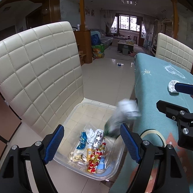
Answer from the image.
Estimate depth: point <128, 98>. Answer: ~50.1 inches
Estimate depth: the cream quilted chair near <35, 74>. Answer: ~9.9 inches
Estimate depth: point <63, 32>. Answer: ~11.9 inches
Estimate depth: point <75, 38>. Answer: ~70.0 inches
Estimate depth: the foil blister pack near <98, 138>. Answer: ~15.2 inches
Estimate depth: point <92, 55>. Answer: ~92.2 inches
